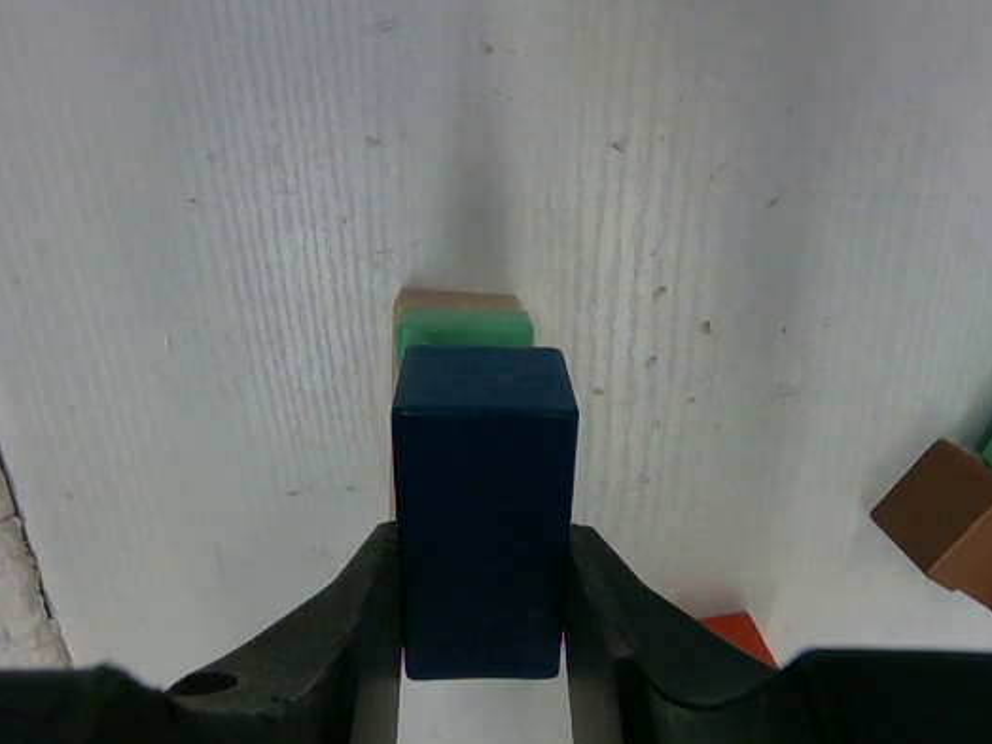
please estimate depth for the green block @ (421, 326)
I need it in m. 0.159 m
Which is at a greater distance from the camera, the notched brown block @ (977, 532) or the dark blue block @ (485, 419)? The notched brown block
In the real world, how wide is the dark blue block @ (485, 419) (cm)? 3.0 cm
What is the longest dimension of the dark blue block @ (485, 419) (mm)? 64 mm
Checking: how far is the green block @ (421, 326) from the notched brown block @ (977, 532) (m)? 0.144 m
